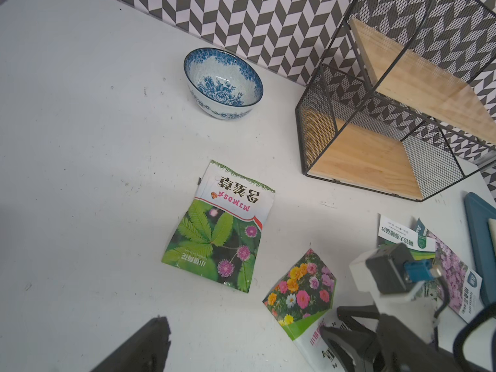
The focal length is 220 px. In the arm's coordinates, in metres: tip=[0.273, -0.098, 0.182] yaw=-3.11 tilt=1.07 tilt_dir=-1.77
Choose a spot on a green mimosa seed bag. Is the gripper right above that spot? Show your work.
Green mimosa seed bag: pixel (220, 233)
Spot straight below the gripper: (195, 327)
Offset right in the picture ~ 0.018 m
Offset up in the picture ~ 0.098 m
Picture right, in the arm's axes = (cos(yaw), sin(yaw)) = (cos(-3.11), sin(-3.11)) = (-1.000, -0.032)
Picture up, in the arm's axes = (-sin(yaw), cos(yaw)) = (0.032, -1.000)
Move = offset right * picture right + offset up * picture up = 0.018 * (-1.000, -0.032) + 0.098 * (0.032, -1.000) = (-0.015, -0.099) m
Target = tip + move = (0.273, -0.098) + (-0.015, -0.099) = (0.258, -0.197) m
Length of the move = sqrt((-0.015)**2 + (-0.099)**2) = 0.100 m
Lined up (within 0.02 m)? 0.100 >= 0.02, so no
